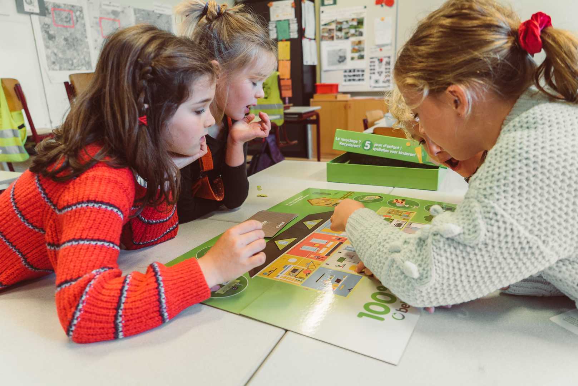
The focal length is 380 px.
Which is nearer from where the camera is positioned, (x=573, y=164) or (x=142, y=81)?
(x=573, y=164)

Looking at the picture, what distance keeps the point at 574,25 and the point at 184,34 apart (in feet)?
10.8

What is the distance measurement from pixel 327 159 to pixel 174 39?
3715 millimetres

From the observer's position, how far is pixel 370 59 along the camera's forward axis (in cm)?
445

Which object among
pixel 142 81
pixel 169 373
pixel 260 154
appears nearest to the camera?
pixel 169 373

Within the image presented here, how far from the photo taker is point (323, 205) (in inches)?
39.8

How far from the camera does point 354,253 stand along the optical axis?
719mm

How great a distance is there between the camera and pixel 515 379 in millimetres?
427

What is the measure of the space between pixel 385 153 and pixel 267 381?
93 cm

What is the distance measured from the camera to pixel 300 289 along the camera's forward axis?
61 centimetres

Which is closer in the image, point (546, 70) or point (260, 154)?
point (546, 70)

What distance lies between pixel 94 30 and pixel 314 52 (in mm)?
2518

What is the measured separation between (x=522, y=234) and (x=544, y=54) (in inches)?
10.4

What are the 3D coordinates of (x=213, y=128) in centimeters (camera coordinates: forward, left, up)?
(119, 24, 20)

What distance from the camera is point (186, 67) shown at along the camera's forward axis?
70 centimetres

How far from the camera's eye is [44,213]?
648 millimetres

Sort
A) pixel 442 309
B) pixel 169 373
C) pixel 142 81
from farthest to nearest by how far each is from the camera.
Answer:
pixel 142 81
pixel 442 309
pixel 169 373

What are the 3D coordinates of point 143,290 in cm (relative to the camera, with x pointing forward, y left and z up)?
(54, 21, -14)

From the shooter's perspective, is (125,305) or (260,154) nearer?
(125,305)

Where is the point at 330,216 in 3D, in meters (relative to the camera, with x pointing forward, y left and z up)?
(0.93, -0.10, -0.06)

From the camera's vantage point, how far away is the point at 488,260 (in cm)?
49

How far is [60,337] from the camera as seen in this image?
1.78ft

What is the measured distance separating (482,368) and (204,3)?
3.75 ft
